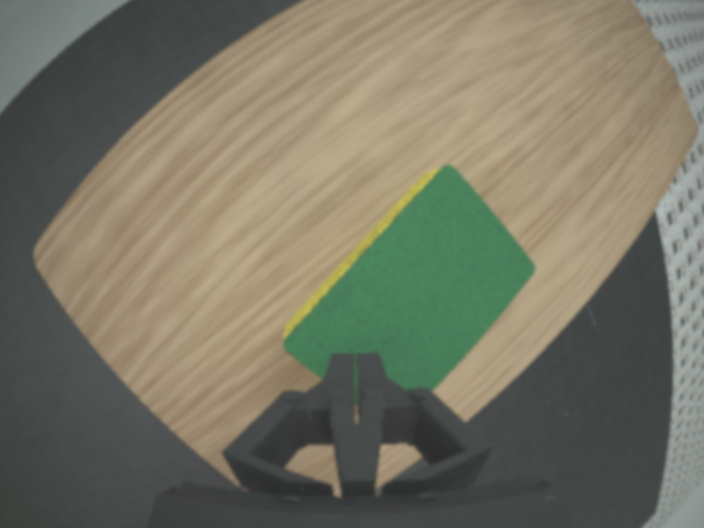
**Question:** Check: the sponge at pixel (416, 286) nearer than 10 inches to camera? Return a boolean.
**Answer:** true

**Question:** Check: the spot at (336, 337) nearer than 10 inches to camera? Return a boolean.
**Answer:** true

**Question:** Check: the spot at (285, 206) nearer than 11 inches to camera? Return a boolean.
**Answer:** true

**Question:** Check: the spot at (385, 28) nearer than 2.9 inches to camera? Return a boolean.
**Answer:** false

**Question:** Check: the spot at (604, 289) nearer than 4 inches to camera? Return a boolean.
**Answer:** false

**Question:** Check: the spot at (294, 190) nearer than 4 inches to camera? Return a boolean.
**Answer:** false

